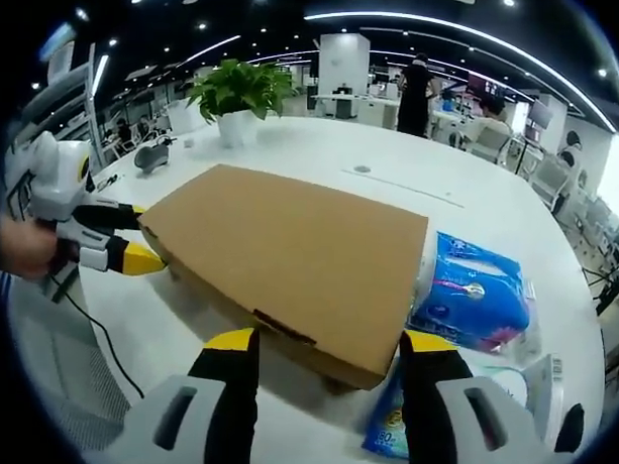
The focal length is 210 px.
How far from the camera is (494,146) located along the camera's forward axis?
1460mm

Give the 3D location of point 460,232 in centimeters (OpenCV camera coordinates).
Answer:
(26.1, -0.1, 30.1)

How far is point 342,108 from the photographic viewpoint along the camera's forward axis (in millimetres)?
3935

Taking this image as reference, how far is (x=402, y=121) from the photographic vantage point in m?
2.25

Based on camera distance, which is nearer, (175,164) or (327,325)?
(327,325)

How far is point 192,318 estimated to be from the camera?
200 millimetres

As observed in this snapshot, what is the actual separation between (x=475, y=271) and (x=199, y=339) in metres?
0.29

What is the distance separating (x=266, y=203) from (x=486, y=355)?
0.940 ft

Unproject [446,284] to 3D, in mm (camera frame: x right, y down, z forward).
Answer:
(123, 48, 159)

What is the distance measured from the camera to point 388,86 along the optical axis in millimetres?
4056

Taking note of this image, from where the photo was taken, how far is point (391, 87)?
157.27 inches

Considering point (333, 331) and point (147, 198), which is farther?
point (147, 198)

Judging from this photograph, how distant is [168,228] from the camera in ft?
0.57

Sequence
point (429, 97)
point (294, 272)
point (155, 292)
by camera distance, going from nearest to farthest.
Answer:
point (294, 272), point (155, 292), point (429, 97)

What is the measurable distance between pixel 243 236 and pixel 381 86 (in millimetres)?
5988

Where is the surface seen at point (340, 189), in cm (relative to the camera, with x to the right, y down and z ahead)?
(6.1, -8.4, 40.7)

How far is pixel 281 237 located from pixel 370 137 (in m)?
0.72

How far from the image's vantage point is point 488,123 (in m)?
1.28

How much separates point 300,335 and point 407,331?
5.7 centimetres

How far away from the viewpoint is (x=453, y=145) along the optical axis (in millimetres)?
2017

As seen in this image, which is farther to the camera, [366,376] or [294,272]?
[294,272]

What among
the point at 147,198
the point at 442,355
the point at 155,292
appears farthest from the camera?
the point at 147,198

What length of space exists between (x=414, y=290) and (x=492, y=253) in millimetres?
157
